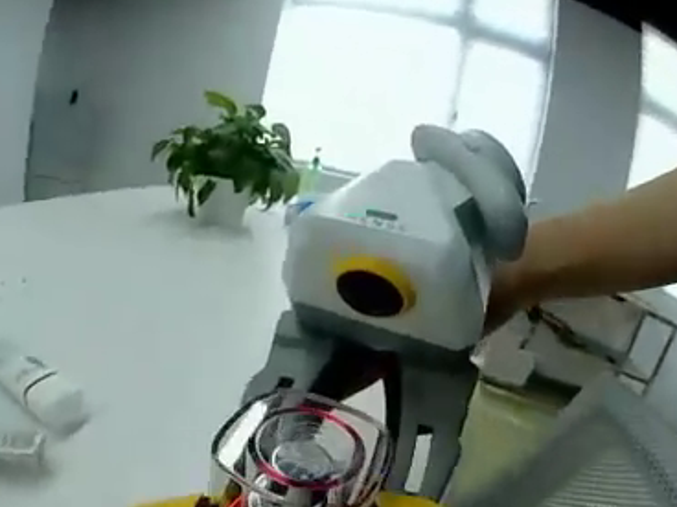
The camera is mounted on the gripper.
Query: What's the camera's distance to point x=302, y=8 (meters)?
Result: 2.37 m.
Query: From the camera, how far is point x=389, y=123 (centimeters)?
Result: 242 cm.
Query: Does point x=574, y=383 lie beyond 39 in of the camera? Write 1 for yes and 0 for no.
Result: 1
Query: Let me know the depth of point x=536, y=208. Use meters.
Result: 2.25 m.
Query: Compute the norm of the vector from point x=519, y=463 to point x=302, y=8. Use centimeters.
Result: 287 cm.
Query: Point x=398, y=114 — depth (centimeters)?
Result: 239 cm.
